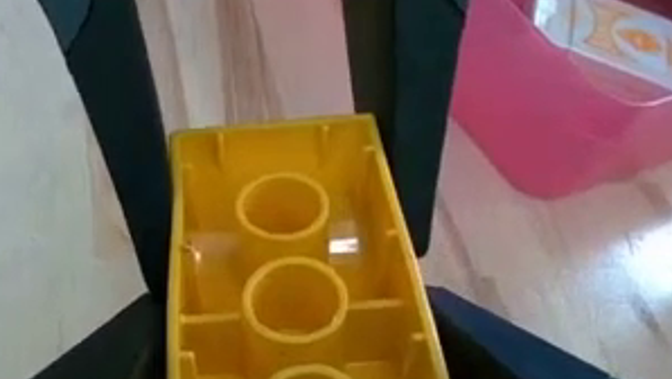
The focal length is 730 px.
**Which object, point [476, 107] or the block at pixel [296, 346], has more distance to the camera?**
point [476, 107]

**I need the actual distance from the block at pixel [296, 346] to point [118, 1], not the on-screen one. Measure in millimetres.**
53 millimetres

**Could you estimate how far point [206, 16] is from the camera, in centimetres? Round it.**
36 centimetres

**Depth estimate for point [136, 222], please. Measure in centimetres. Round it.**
10 centimetres

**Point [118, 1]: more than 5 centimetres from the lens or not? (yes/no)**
yes

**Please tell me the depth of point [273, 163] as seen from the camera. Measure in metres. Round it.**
0.11 metres

